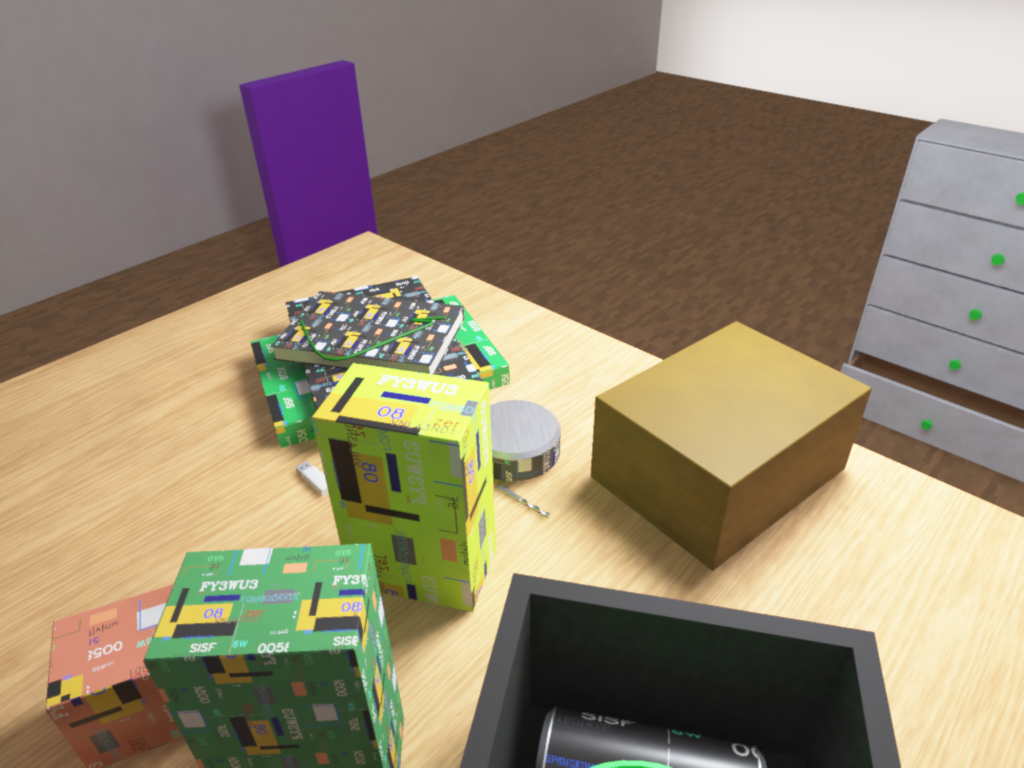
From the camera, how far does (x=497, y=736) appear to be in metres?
0.367

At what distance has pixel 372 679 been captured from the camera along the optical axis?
38.1 centimetres

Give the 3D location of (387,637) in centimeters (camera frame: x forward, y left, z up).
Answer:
(43.5, 7.3, -14.8)

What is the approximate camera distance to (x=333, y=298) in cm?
82.6

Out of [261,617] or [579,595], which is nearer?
[261,617]

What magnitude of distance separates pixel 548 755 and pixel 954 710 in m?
0.286

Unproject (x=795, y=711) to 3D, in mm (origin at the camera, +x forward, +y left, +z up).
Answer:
(437, -167, -193)

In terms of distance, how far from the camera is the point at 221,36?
9.354ft

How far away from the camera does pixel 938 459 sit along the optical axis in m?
1.951

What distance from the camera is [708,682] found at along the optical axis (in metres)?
0.439

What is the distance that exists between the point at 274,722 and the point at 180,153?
2991mm

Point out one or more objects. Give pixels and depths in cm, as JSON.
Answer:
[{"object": "box", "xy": [279, 659], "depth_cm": 34.1}, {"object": "plug", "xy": [313, 477], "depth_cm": 67.0}]

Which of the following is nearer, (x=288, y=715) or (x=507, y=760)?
(x=288, y=715)

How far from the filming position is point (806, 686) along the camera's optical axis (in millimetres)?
421

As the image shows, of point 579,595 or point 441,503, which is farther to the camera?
point 441,503

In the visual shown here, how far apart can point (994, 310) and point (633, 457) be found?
1620mm

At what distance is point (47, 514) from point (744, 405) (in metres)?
0.605

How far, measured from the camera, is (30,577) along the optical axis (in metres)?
0.594
